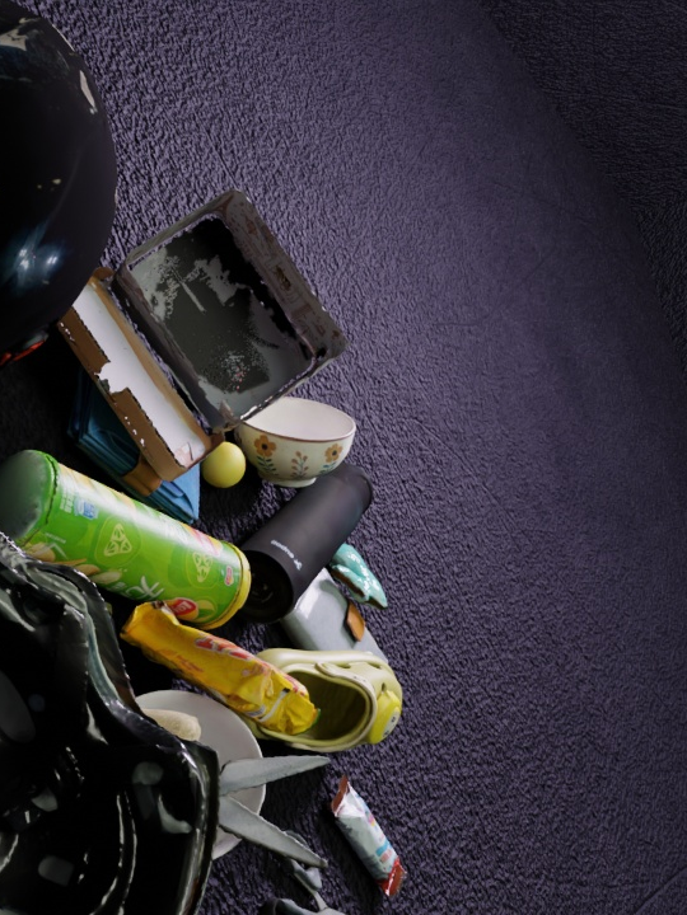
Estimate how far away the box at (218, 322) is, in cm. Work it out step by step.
Opposite edges: (127, 480), (342, 331)
True size across the line of sight ≈ 21.8 cm
Apparent size = √((342 − 127)² + (480 − 331)²) = 262 px
Focal length ≈ 1170 px
Distance = focal length × true size / apparent size = 1170 × 21.8 / 262 = 97.4 cm
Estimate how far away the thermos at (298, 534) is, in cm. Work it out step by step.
Opposite edges: (359, 467), (240, 614)
True size across the line of sight ≈ 17.4 cm
Apparent size = √((359 − 240)² + (614 − 467)²) = 189 px
Distance = focal length × true size / apparent size = 1170 × 17.4 / 189 = 107.7 cm
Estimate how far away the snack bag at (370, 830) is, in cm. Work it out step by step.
Opposite edges: (337, 791), (398, 888)
True size across the line of sight ≈ 9.9 cm
Apparent size = √((398 − 337)² + (888 − 791)²) = 115 px
Distance = focal length × true size / apparent size = 1170 × 9.9 / 115 = 100.7 cm
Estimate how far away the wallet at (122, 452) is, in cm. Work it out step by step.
Opposite edges: (72, 408), (199, 509)
True size across the line of sight ≈ 13.1 cm
Apparent size = √((199 − 72)² + (509 − 408)²) = 162 px
Distance = focal length × true size / apparent size = 1170 × 13.1 / 162 = 94.6 cm
